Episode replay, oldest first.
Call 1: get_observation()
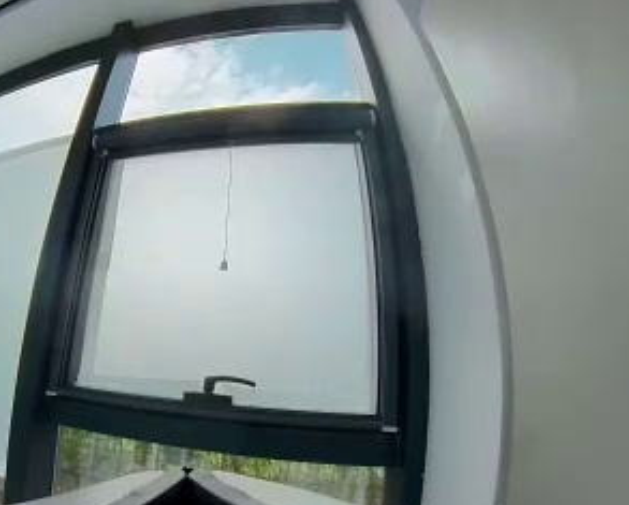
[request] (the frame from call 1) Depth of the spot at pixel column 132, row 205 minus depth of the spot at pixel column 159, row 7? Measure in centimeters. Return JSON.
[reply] {"estimate_cm": -26.5}
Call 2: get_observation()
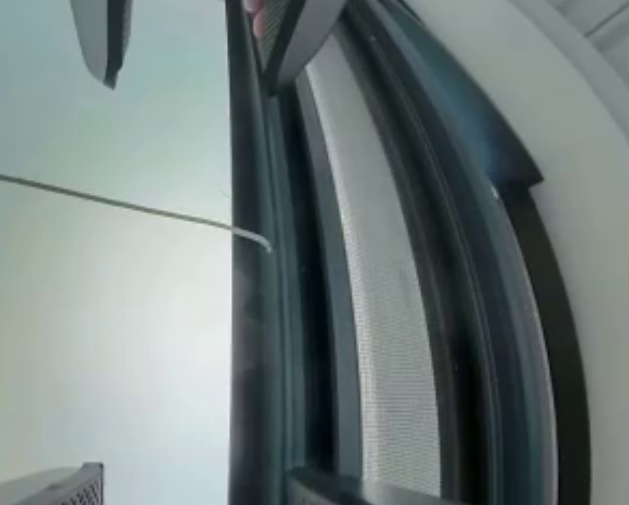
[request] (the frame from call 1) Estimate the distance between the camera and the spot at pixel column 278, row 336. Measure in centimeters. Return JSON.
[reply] {"estimate_cm": 78.8}
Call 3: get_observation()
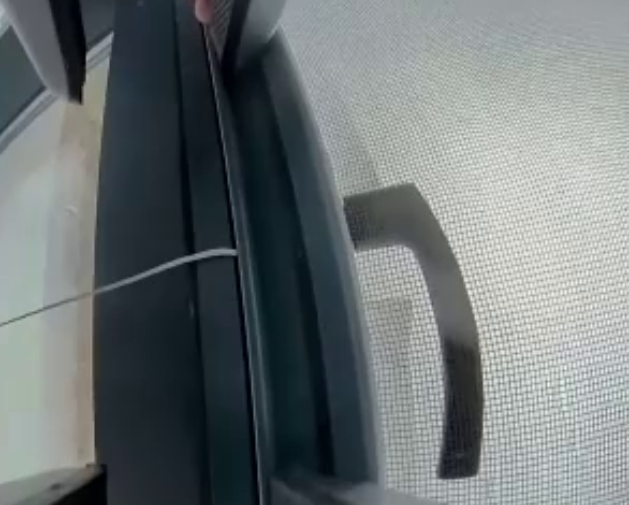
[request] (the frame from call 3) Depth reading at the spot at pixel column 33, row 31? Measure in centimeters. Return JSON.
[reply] {"estimate_cm": 8.0}
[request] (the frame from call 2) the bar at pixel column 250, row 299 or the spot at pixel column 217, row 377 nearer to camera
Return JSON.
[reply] {"estimate": "bar at pixel column 250, row 299"}
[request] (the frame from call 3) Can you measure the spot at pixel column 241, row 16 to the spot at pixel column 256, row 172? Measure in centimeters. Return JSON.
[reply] {"estimate_cm": 6.6}
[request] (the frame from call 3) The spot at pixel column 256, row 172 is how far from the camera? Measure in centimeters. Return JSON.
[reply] {"estimate_cm": 13.7}
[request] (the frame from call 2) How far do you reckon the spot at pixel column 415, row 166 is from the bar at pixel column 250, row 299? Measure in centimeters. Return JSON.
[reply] {"estimate_cm": 16.3}
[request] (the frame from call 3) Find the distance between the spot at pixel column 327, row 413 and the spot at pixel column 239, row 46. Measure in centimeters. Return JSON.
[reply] {"estimate_cm": 15.5}
